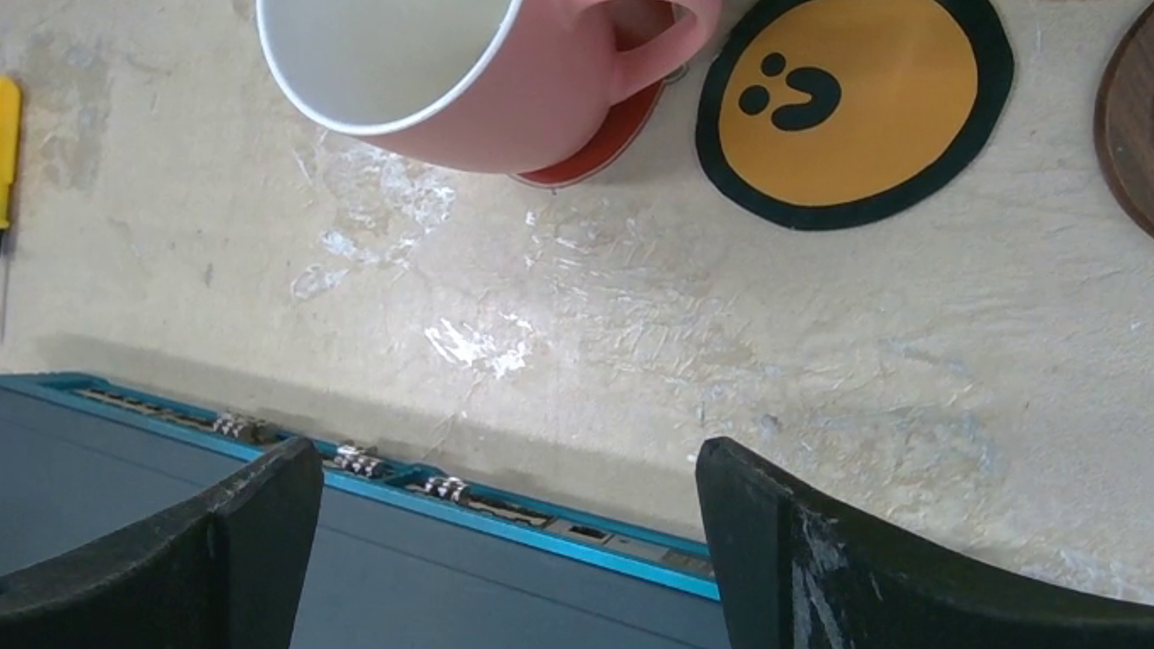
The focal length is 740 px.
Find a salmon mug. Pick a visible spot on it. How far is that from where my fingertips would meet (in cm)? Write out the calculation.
Where the fingertips would meet: at (508, 451), depth ≈ 15.0 cm
Salmon mug: at (445, 56), depth ≈ 24.6 cm
Ahead = object depth - fingertip depth = 24.6 - 15.0 = 9.6 cm
Right of the fingertips ≈ -2.2 cm
Down from the fingertips ≈ -12.2 cm
Total distance = sqrt(ahead^2 + right^2 + down^2) = sqrt(9.6^2 + (-2.2)^2 + (-12.2)^2) = 15.7 cm
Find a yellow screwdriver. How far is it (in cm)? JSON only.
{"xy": [0, 95], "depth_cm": 39.6}
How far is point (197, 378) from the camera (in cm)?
36.0
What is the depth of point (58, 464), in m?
0.342
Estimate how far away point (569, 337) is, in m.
0.277
